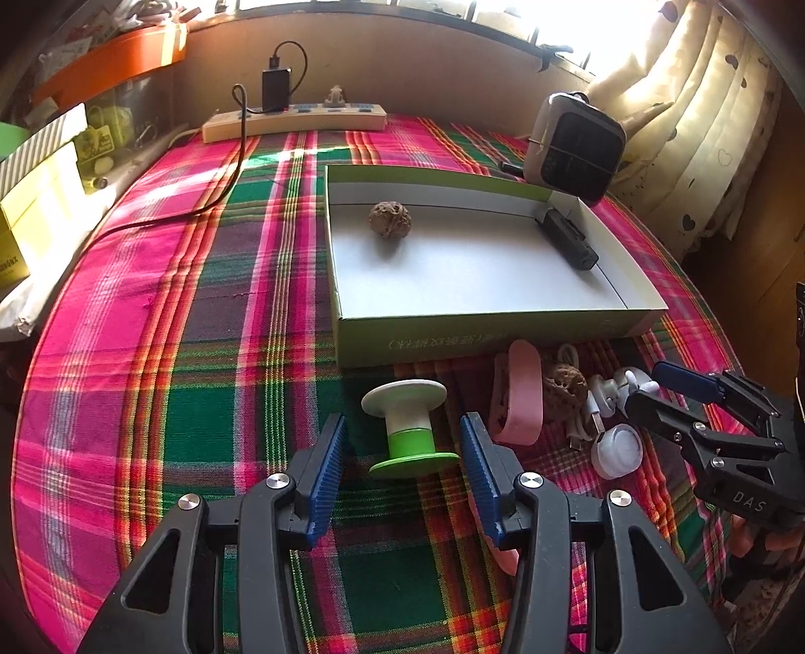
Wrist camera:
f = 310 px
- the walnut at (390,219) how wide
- 2.7 cm
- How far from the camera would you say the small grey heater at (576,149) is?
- 25.8 cm
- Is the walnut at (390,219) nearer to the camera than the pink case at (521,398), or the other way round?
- The pink case
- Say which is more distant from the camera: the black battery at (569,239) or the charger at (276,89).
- The charger
